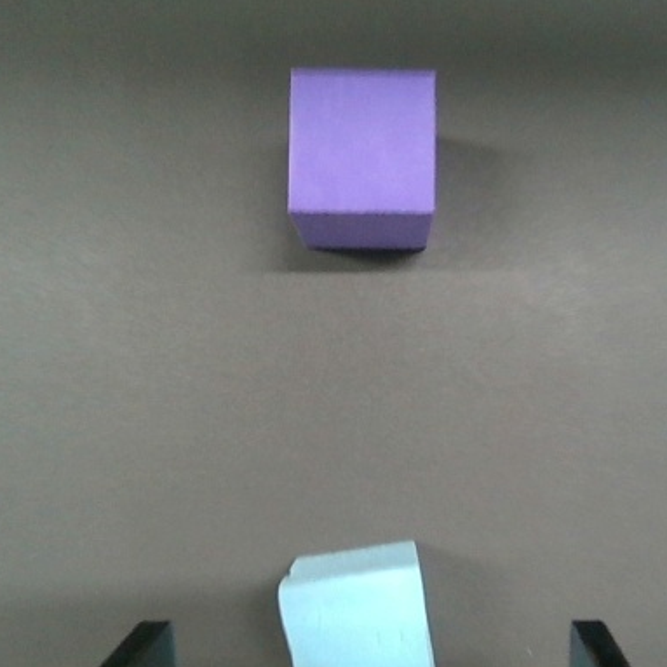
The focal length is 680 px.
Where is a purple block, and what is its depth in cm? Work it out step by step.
Location: (361, 159)
Edges: (362, 70), (362, 249)
Span in the image = 249 − 70 = 179 px
Real span ≈ 7.9 cm
Distance from the camera = focal length × real span / span in the image = 680 × 7.9 / 179 = 30.0 cm
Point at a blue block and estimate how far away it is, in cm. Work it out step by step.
Location: (359, 638)
Edges: (287, 650), (428, 628)
Span in the image = √((428 − 287)² + (650 − 628)²) = 143 px
Real span ≈ 5.8 cm
Distance from the camera = focal length × real span / span in the image = 680 × 5.8 / 143 = 27.6 cm
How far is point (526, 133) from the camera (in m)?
0.342
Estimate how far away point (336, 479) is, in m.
0.336
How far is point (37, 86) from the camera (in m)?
0.336
